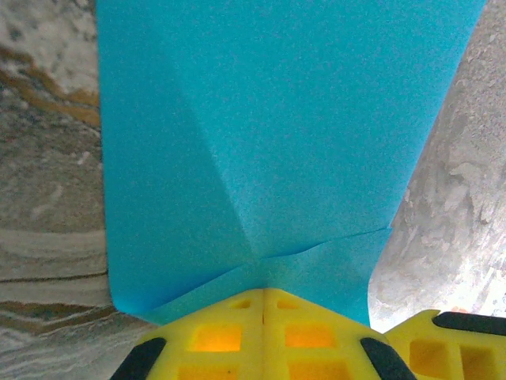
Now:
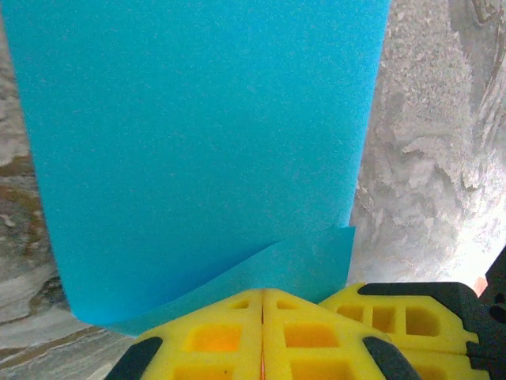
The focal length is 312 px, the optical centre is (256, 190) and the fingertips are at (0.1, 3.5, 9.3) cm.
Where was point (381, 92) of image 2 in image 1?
[453, 110]
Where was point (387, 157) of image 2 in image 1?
[437, 176]
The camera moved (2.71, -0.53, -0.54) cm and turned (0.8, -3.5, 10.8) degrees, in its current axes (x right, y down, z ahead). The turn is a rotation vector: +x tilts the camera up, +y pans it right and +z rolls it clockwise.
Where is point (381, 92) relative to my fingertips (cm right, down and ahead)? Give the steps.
Same point in image 1: (453, 110)
Lens distortion: small
Without the rotation = (453, 110) rotated by (-0.8, 3.5, -10.8) degrees = (461, 73)
Parallax in x = 461 - 381 = 80 px
Pixels from centre = 461 - 256 = 205 px
Depth = (focal length * move right - pixels from centre * move ahead) / parallax = (312 * 2.71 - 205 * (-0.54)) / 80 = (845.52 - (-110.7)) / 80 = 956.22 / 80 = 12.0 cm
Right of the camera = (x - centre x) * depth / focal length = (381 - 256) * 12.0 / 312 = 4.8 cm
Down from the camera = (y - centre y) * depth / focal length = (92 - 190) * 12.0 / 312 = -3.8 cm
Offset = (right, down, depth) - fingertips = (4.8, -3.8, 12.0) - (0.1, 3.5, 9.3) = (4.7, -7.3, 2.7) cm
Between the fingers? no
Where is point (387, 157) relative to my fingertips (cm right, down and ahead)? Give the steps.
Same point in image 1: (437, 176)
Lens distortion: small
Without the rotation = (437, 176) rotated by (-0.8, 3.5, -10.8) degrees = (457, 143)
Parallax in x = 457 - 387 = 70 px
Pixels from centre = 457 - 256 = 201 px
Depth = (focal length * move right - pixels from centre * move ahead) / parallax = (312 * 2.71 - 201 * (-0.54)) / 70 = (845.52 - (-108.54)) / 70 = 954.06 / 70 = 13.6 cm
Right of the camera = (x - centre x) * depth / focal length = (387 - 256) * 13.6 / 312 = 5.7 cm
Down from the camera = (y - centre y) * depth / focal length = (157 - 190) * 13.6 / 312 = -1.4 cm
Offset = (right, down, depth) - fingertips = (5.7, -1.4, 13.6) - (0.1, 3.5, 9.3) = (5.6, -4.9, 4.3) cm
Between the fingers? no
